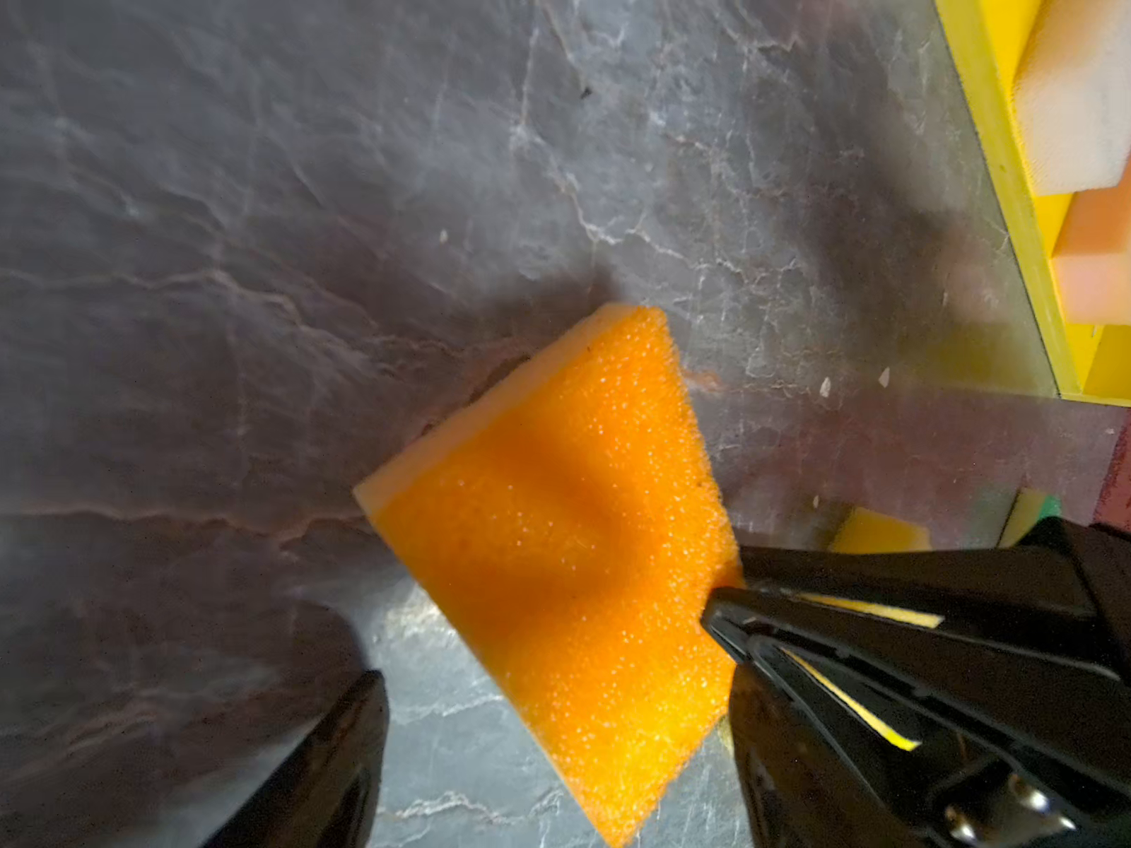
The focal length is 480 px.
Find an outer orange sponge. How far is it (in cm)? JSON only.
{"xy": [552, 516], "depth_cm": 9.6}
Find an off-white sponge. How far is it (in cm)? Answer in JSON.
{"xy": [1098, 42], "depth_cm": 18.3}
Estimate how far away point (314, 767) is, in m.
0.070
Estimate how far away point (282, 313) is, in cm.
8.2
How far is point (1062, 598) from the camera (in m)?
0.110
